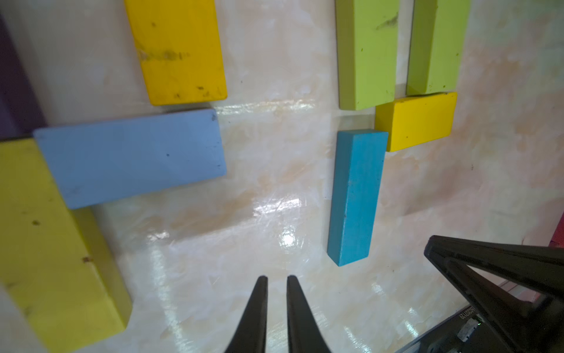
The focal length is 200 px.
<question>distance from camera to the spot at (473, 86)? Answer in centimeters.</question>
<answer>Estimated at 16.5 centimeters.</answer>
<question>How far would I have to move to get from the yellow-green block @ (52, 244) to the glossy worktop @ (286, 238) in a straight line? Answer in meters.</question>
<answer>~0.112 meters</answer>
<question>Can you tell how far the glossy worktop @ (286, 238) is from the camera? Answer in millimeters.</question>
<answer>137 millimeters from the camera.</answer>
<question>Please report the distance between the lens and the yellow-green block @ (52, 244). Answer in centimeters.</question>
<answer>About 7.6 centimeters.</answer>
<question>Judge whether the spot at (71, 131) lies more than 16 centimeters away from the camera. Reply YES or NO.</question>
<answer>NO.</answer>
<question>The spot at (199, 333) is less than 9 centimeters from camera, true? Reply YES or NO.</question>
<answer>NO.</answer>
